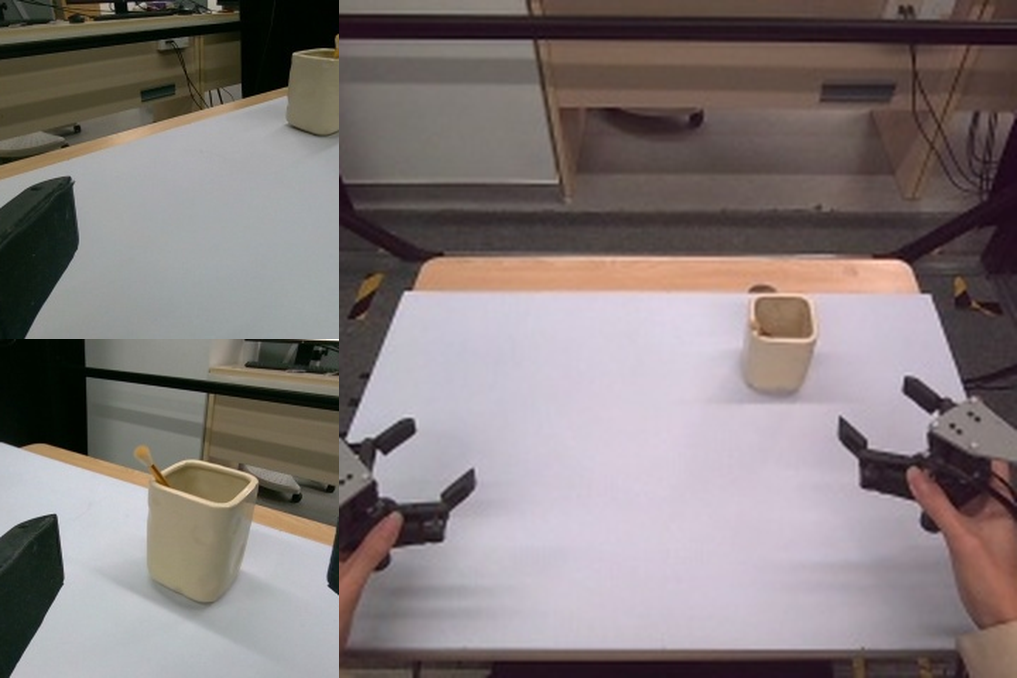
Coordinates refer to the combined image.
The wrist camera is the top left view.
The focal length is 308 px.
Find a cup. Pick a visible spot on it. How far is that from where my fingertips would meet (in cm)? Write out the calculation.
Where the fingertips would meet: pixel (214, 189), depth ≈ 11.4 cm
Cup: pixel (323, 89), depth ≈ 40.6 cm
Ahead = object depth − fingertip depth = 40.6 − 11.4 = 29.2 cm
Right of the fingertips ≈ 17.1 cm
Down from the fingertips ≈ -11.4 cm
Straight-line distance = √(ahead² + right² + down²) = √(29.2² + 17.1² + (-11.4)²) = 35.7 cm
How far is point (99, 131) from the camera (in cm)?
216.3
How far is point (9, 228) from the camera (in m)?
0.065
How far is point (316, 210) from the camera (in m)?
0.291
